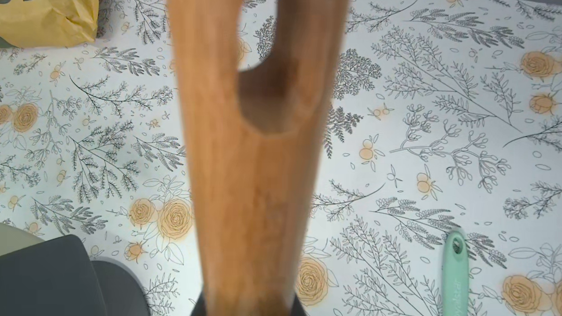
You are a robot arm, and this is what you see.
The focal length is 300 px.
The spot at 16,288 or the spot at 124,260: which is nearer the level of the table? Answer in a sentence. The spot at 124,260 is lower.
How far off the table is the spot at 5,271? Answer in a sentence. Its height is 14 centimetres.
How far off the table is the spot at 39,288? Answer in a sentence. Its height is 12 centimetres.
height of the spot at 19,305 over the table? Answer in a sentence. It's 13 centimetres up.
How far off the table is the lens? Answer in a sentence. The camera is at 32 centimetres.
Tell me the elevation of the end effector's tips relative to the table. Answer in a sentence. I'd estimate 22 centimetres.
